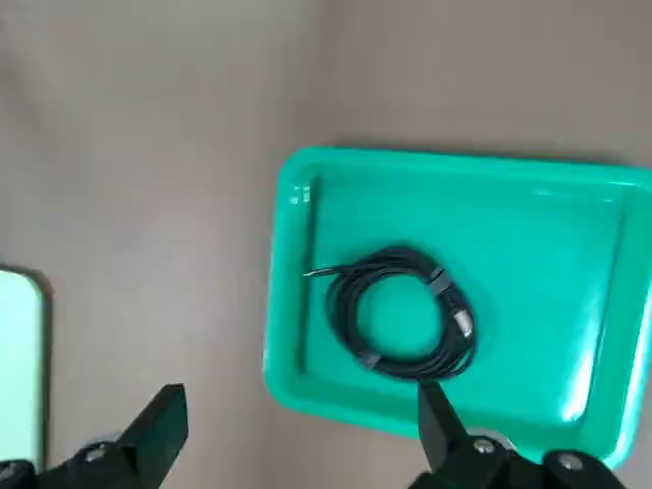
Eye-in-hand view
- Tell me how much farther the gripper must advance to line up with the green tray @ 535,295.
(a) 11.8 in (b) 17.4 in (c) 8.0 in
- c
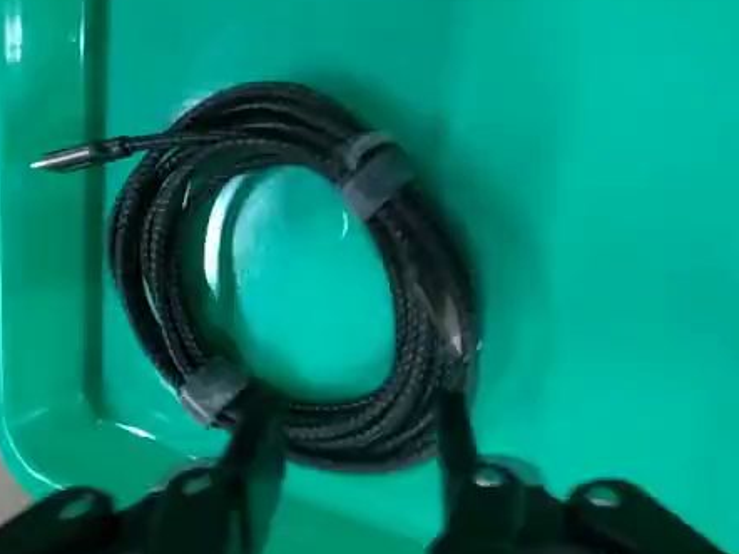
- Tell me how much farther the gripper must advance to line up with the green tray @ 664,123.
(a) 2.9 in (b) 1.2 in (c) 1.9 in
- b
